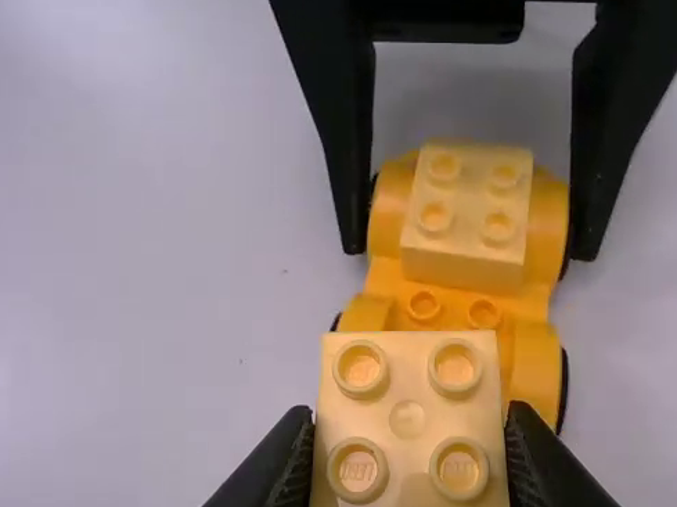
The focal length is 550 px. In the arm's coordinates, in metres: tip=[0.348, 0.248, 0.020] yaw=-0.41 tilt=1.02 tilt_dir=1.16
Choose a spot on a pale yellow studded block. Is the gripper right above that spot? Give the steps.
Pale yellow studded block: at (409, 481)
Going straight down, the gripper lands at: (412, 436)
Gap right in the picture ≈ -0.001 m
Gap up in the picture ≈ -0.008 m
Picture right, in the arm's axes = (cos(yaw), sin(yaw)) = (cos(-0.41), sin(-0.41)) = (0.917, -0.399)
Picture up, in the arm's axes = (-sin(yaw), cos(yaw)) = (0.399, 0.917)
Move = gap right × picture right + gap up × picture up = -0.001 × (0.917, -0.399) + (-0.008) × (0.399, 0.917) = (-0.004, -0.007) m
Target = tip + move = (0.348, 0.248) + (-0.004, -0.007) = (0.344, 0.241) m
Distance to move = √((-0.004)² + (-0.007)²) = 0.008 m
Lined up (within 0.02 m)? 0.008 < 0.02, so yes
